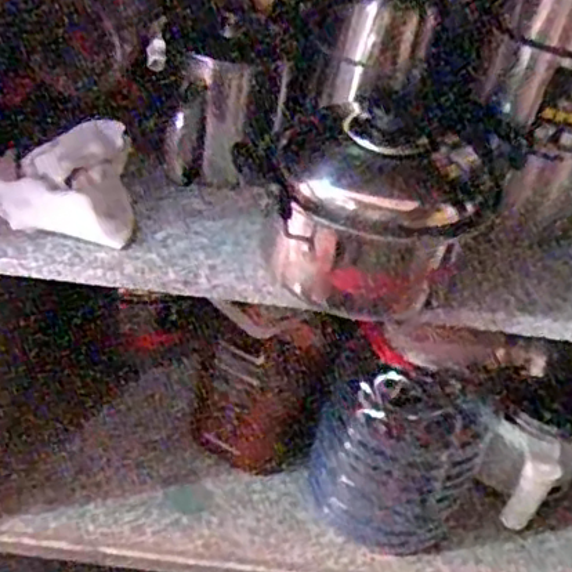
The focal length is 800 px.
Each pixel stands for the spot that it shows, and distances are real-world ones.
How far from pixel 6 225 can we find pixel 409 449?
43.2cm

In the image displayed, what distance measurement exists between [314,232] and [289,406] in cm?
37.0

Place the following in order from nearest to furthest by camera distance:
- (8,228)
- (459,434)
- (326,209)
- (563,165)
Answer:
(326,209)
(8,228)
(563,165)
(459,434)

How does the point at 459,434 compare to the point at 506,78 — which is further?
the point at 459,434

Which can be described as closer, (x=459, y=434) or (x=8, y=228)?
(x=8, y=228)

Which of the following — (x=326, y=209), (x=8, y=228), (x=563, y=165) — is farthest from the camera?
(x=563, y=165)

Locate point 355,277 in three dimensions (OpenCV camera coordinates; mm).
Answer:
(48, -6, 586)

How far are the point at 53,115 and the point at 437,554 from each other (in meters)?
0.603

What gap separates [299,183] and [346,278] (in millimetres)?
76

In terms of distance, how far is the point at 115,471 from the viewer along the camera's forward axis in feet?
2.960

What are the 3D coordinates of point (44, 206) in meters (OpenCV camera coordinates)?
(-0.192, -0.063, 0.618)

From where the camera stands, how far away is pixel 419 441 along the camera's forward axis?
77.9 centimetres

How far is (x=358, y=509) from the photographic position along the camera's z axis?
0.893 meters

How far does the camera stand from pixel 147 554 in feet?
2.723

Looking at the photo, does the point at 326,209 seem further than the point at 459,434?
No

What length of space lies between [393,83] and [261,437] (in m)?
0.424

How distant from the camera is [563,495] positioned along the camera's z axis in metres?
0.932

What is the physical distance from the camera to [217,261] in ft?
2.082

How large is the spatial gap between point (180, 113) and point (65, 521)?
455 millimetres

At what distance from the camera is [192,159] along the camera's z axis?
69.0 cm

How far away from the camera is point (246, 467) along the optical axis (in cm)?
90.9

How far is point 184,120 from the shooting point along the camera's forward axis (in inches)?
26.14

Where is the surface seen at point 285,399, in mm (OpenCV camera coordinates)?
(-3, 128, 896)
